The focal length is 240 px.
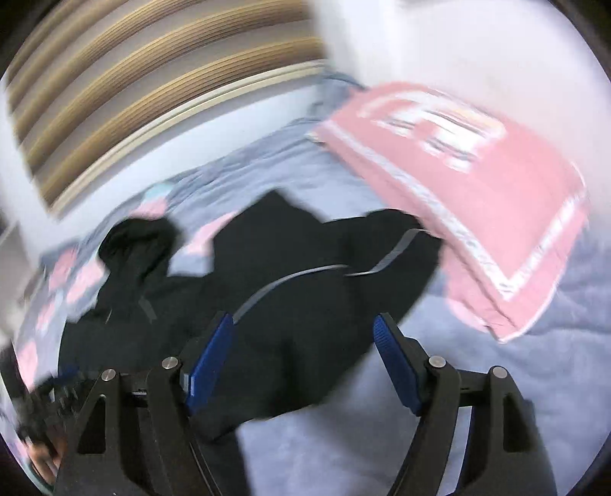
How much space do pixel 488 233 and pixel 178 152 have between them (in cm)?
97.0

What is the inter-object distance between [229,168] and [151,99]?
42.7cm

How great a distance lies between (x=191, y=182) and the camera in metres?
0.75

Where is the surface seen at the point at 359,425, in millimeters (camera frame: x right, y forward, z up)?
(55, 186, -174)

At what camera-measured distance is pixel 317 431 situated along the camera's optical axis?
192 millimetres

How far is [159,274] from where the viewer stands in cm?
43.5

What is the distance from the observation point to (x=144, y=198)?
78.3 centimetres

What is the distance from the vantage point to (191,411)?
60mm

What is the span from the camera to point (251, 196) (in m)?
0.58

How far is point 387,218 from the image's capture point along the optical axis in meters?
0.35

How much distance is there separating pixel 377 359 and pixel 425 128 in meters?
0.40

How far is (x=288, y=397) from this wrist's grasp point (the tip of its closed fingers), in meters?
0.15

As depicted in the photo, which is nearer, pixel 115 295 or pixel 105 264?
pixel 115 295

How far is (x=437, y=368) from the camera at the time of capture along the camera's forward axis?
67 millimetres

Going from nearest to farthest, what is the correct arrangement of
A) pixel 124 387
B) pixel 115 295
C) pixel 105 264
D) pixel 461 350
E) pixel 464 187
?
pixel 124 387, pixel 461 350, pixel 464 187, pixel 115 295, pixel 105 264

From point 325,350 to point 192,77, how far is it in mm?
900

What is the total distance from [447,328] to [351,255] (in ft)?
0.55

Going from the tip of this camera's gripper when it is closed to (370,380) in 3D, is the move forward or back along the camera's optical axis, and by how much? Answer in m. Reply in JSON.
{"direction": "forward", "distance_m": 0.090}

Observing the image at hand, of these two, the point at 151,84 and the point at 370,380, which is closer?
the point at 370,380

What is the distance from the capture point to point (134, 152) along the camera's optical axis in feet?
2.22

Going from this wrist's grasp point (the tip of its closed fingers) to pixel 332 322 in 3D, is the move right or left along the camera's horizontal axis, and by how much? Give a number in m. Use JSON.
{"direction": "right", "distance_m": 0.032}

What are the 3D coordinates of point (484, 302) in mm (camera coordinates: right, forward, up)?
(226, 228, -60)

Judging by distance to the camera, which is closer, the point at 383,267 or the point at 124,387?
the point at 124,387

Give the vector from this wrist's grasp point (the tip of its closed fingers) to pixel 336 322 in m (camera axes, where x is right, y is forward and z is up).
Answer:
(0.036, 0.141, -0.044)

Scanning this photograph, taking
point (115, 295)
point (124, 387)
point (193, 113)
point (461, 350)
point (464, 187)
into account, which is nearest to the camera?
point (124, 387)

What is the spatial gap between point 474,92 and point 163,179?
112.1 centimetres

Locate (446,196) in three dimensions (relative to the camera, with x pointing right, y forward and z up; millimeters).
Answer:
(210, 296, 86)
